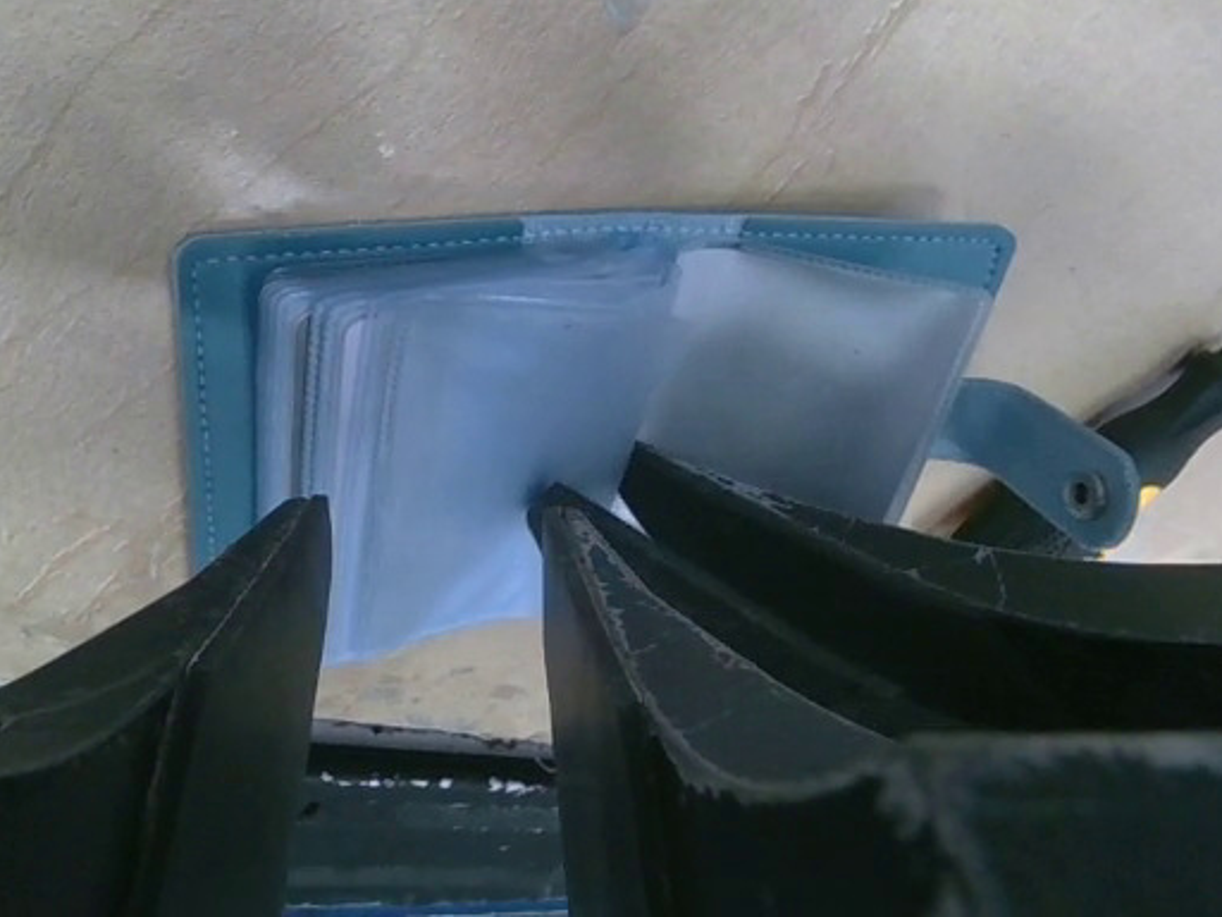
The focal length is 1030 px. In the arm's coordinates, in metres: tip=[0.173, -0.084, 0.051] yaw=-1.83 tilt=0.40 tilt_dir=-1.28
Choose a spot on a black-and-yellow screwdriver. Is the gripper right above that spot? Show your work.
Black-and-yellow screwdriver: at (1220, 380)
Where the gripper would land: (372, 382)
Gap right in the image ≈ 0.228 m
Gap up in the image ≈ -0.055 m
Image right, in the arm's axes = (cos(yaw), sin(yaw)) = (cos(-1.83), sin(-1.83)) = (-0.256, -0.967)
Image up, in the arm's axes = (-sin(yaw), cos(yaw)) = (0.967, -0.256)
Move = gap right × image right + gap up × image up = 0.228 × (-0.256, -0.967) + (-0.055) × (0.967, -0.256) = (-0.112, -0.206) m
Target = tip + move = (0.173, -0.084) + (-0.112, -0.206) = (0.061, -0.290) m
Distance to move = √((-0.112)² + (-0.206)²) = 0.234 m
Lined up (within 0.02 m)? 0.234 ≥ 0.02, so no
